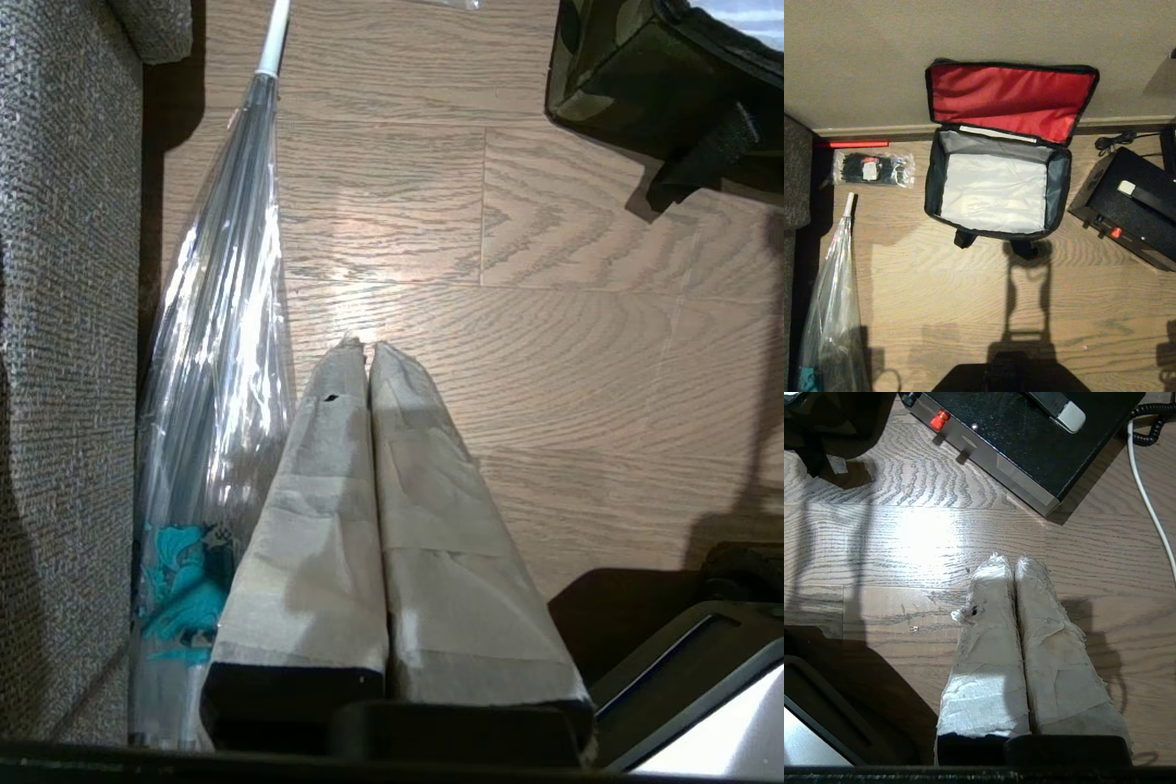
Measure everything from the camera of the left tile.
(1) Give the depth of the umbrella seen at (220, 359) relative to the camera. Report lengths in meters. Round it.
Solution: Approximately 0.53 meters.
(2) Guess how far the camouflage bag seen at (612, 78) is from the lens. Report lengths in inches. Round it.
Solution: Approximately 21 inches.
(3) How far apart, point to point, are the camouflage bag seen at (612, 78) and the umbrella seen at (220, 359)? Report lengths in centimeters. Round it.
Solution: Approximately 35 centimeters.
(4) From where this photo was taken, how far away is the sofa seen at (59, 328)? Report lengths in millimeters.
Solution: Approximately 307 millimeters.
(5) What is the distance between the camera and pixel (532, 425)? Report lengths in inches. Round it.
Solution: Approximately 24 inches.
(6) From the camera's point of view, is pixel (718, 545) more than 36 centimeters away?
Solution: Yes.
